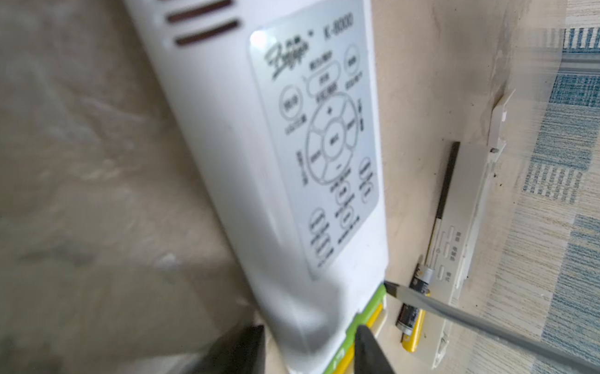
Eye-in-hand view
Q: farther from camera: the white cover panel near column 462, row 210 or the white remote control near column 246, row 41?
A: The white cover panel.
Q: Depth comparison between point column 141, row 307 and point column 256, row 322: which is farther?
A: Point column 256, row 322.
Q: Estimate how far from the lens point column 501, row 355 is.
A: 65.6 centimeters.
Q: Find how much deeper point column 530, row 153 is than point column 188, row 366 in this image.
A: 53.4 centimeters.
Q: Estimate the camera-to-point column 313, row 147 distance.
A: 7.0 centimeters.
